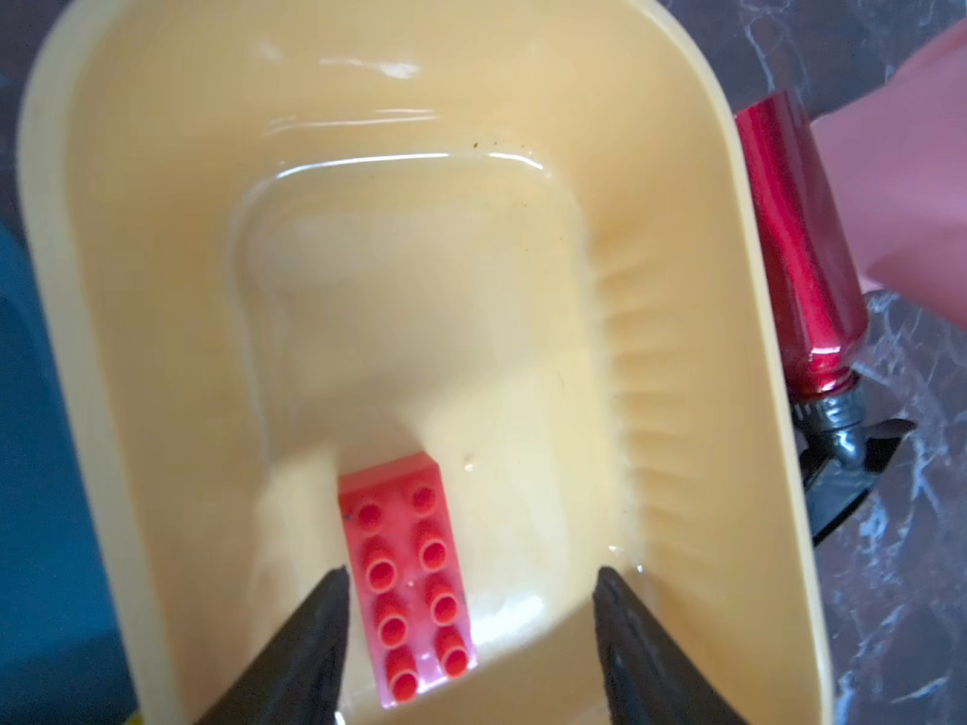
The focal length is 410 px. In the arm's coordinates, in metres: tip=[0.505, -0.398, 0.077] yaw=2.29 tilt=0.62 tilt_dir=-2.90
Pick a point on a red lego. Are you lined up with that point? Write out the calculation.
Red lego: at (398, 534)
Spot straight below the gripper: (433, 548)
Offset right in the picture ≈ -0.010 m
Offset up in the picture ≈ 0.004 m
Picture right, in the arm's axes = (cos(yaw), sin(yaw)) = (cos(2.29), sin(2.29)) = (-0.659, 0.752)
Picture up, in the arm's axes = (-sin(yaw), cos(yaw)) = (-0.752, -0.659)
Move = offset right · picture right + offset up · picture up = -0.010 · (-0.659, 0.752) + 0.004 · (-0.752, -0.659) = (0.004, -0.010) m
New position = tip + move = (0.505, -0.398) + (0.004, -0.010) = (0.509, -0.408) m
Length of the move = √(0.004² + (-0.010)²) = 0.011 m
Lined up (within 0.02 m)? 0.011 < 0.02, so yes
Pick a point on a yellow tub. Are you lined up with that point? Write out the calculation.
Yellow tub: at (390, 228)
Spot straight below the gripper: (433, 548)
Offset right in the picture ≈ -0.011 m
Offset up in the picture ≈ 0.098 m
Picture right, in the arm's axes = (cos(yaw), sin(yaw)) = (cos(2.29), sin(2.29)) = (-0.659, 0.752)
Picture up, in the arm's axes = (-sin(yaw), cos(yaw)) = (-0.752, -0.659)
Move = offset right · picture right + offset up · picture up = -0.011 · (-0.659, 0.752) + 0.098 · (-0.752, -0.659) = (-0.066, -0.073) m
New position = tip + move = (0.505, -0.398) + (-0.066, -0.073) = (0.439, -0.471) m
Length of the move = √((-0.066)² + (-0.073)²) = 0.098 m
Lined up (within 0.02 m)? 0.098 ≥ 0.02, so no
